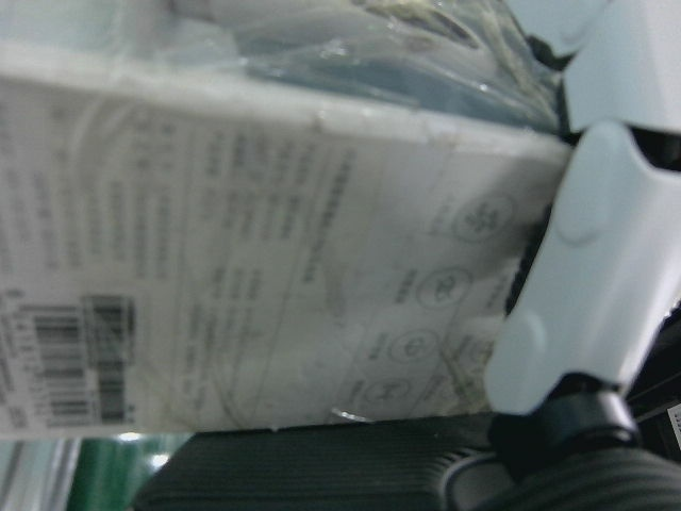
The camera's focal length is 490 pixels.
Question: Distance from point (144, 54) to point (213, 194)? [cm] Leave out the unit.
Answer: 2.1

Question: Range to point (132, 319)? [cm] Leave out the unit.
Answer: 8.2

Question: How far away does point (213, 194) sit from the point where this was shot? [cm] Leave out the unit.
Answer: 7.0

